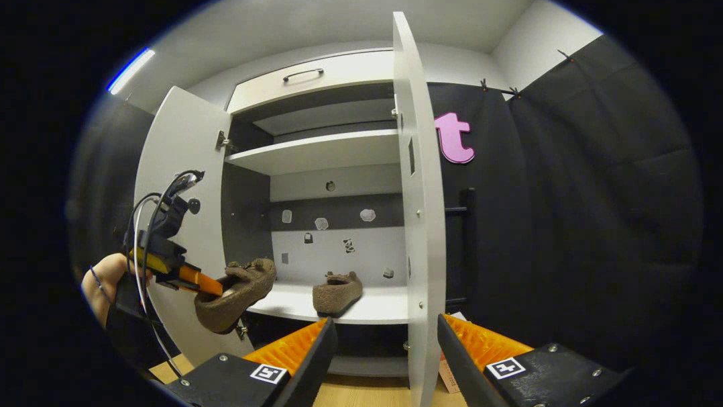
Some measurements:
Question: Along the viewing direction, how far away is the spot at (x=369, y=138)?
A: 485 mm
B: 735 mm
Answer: A

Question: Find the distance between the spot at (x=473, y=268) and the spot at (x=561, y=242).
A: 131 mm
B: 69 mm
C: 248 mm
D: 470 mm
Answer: D

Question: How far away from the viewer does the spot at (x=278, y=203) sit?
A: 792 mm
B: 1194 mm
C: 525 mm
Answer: A

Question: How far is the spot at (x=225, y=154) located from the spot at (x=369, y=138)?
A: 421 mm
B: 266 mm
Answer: A

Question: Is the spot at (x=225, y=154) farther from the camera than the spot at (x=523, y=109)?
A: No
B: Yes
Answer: A

